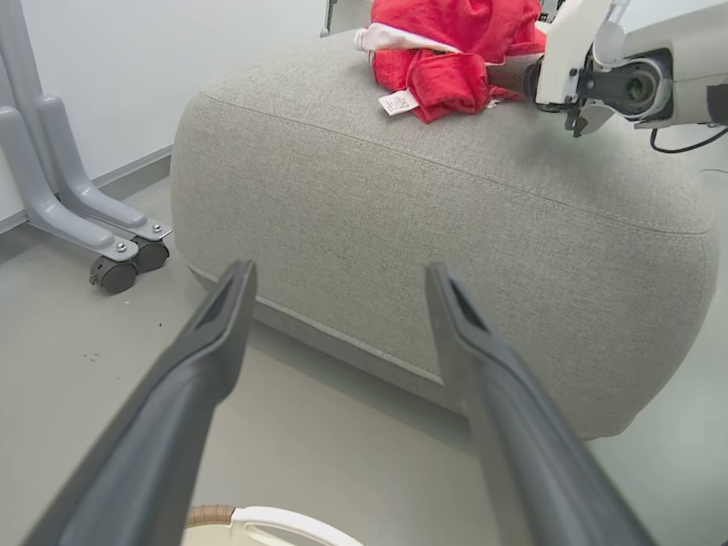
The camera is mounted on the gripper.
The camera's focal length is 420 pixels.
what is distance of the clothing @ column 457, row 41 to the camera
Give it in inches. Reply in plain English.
The estimated depth of the clothing @ column 457, row 41 from the camera is 15.6 in.
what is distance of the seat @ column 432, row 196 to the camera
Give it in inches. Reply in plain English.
The estimated depth of the seat @ column 432, row 196 from the camera is 14.1 in.
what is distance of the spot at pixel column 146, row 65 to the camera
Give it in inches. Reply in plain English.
The estimated depth of the spot at pixel column 146, row 65 from the camera is 28.2 in.
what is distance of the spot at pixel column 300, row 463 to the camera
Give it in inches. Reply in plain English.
The estimated depth of the spot at pixel column 300, row 463 from the camera is 18.6 in.
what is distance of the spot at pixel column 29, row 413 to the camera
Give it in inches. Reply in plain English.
The estimated depth of the spot at pixel column 29, row 413 from the camera is 17.7 in.
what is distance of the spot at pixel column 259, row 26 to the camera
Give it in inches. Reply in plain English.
The estimated depth of the spot at pixel column 259, row 26 from the camera is 39.0 in.
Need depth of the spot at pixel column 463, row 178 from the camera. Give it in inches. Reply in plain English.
The estimated depth of the spot at pixel column 463, row 178 from the camera is 14.0 in.
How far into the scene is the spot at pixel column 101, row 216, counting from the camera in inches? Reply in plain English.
The distance from the camera to the spot at pixel column 101, row 216 is 25.2 in.
